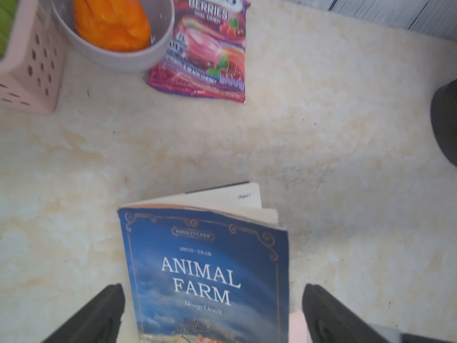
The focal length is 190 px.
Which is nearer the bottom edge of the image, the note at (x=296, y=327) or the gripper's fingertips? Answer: The note at (x=296, y=327) is closer to the bottom edge than the gripper's fingertips.
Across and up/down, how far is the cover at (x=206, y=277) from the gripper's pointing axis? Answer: To line the gripper up with the cover at (x=206, y=277) in its own frame, it should move 0.1 cm right and 4.3 cm down.
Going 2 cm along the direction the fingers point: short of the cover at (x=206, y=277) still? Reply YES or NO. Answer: YES
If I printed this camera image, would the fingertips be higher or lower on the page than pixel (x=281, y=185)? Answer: In the camera image, the fingertips appear lower than pixel (x=281, y=185).
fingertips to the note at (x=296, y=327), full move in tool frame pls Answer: 12.2 cm right, 19.6 cm down and 8.1 cm forward to get there.
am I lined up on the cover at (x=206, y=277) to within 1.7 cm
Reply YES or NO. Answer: NO
